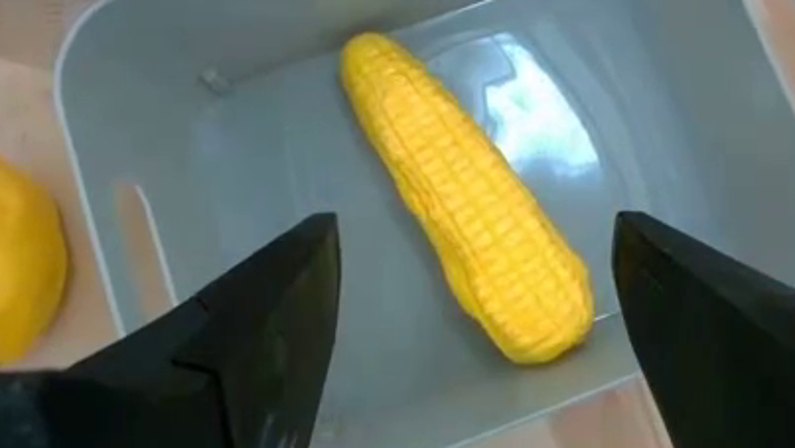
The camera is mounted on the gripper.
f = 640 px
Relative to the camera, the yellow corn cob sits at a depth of 0.190 metres.
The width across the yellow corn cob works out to 0.033 metres.
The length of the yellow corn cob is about 0.119 metres.
